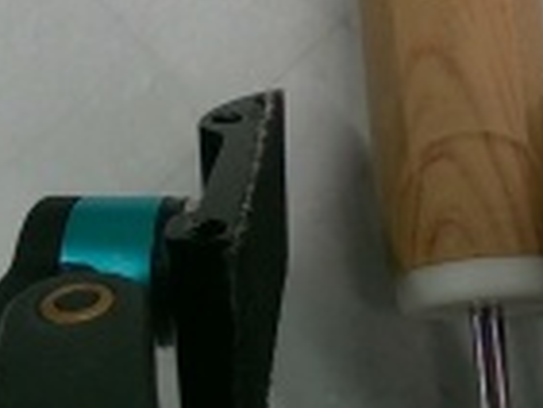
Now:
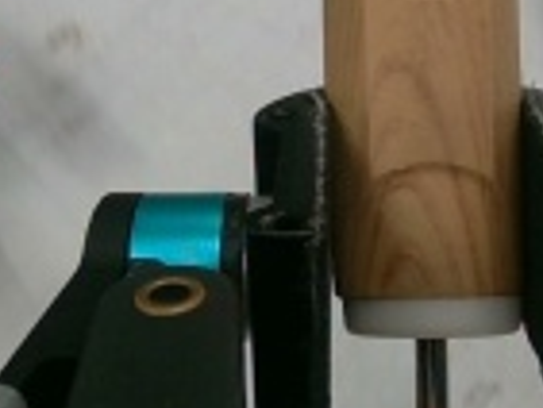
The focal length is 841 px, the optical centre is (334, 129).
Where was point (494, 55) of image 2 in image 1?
moved
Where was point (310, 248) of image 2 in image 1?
on the gripper
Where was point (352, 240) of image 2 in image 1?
on the gripper
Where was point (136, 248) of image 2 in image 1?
on the gripper
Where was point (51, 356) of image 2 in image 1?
on the gripper
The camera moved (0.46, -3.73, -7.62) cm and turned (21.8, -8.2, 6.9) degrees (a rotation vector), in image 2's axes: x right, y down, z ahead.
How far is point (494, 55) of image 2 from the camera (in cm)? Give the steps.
Same point in image 1: it moved, so can't triangulate
Estimated depth ~ 8.4 cm
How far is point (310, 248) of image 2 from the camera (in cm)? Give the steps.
Same point in image 1: it moves with the camera, so can't triangulate
Estimated depth ~ 6.7 cm
